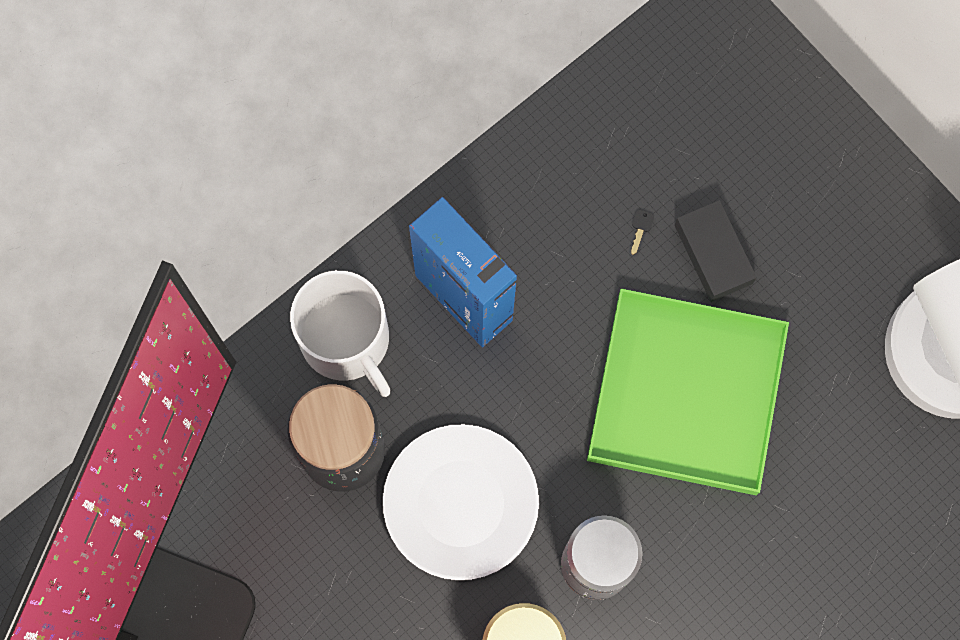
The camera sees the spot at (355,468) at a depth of 1.6 m.
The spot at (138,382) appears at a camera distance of 1.3 m.
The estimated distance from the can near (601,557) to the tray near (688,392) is 0.2 m.
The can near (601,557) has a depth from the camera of 1.6 m.
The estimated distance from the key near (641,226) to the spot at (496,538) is 0.3 m.
